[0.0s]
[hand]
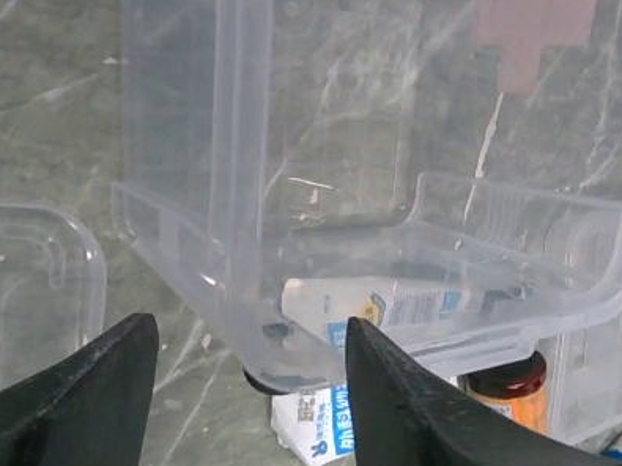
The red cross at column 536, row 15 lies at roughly 13.4in from the camera.
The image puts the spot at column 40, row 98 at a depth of 8.6in.
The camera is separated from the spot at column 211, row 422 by 11.3in.
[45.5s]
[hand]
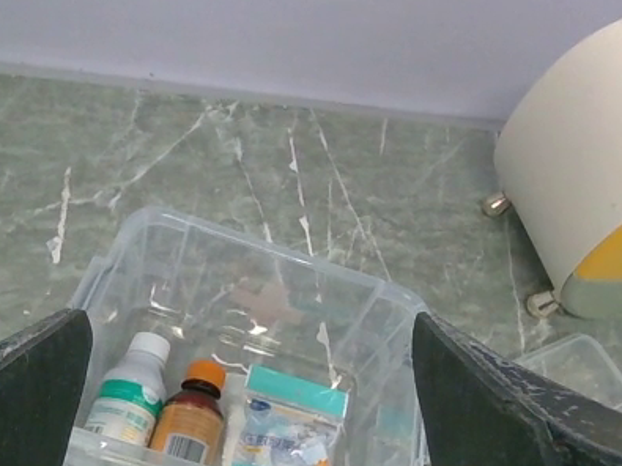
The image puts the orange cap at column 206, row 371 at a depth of 17.3in.
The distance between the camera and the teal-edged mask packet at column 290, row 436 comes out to 17.1in.
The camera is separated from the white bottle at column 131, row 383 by 16.0in.
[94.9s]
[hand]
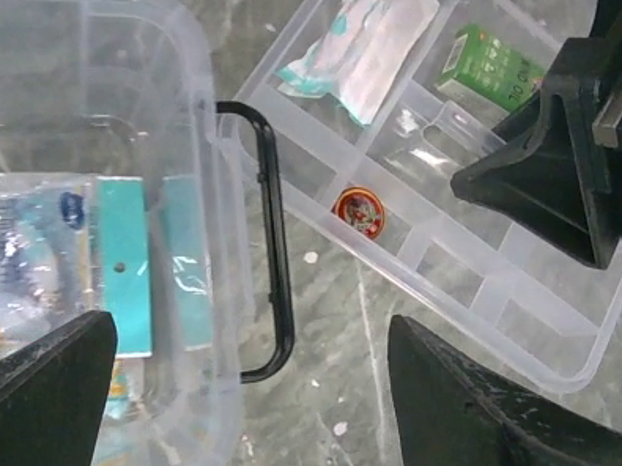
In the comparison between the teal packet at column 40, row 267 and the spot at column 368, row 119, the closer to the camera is the teal packet at column 40, row 267.
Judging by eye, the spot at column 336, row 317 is 13.5in from the camera.
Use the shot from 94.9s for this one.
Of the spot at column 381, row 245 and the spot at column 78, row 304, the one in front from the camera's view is the spot at column 78, row 304.
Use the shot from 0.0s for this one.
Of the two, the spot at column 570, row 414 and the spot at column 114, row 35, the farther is the spot at column 570, row 414.
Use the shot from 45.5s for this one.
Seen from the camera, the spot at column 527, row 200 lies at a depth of 23.5in.
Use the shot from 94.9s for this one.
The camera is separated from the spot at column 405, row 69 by 11.9in.
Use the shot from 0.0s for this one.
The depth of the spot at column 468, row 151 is 13.2in.
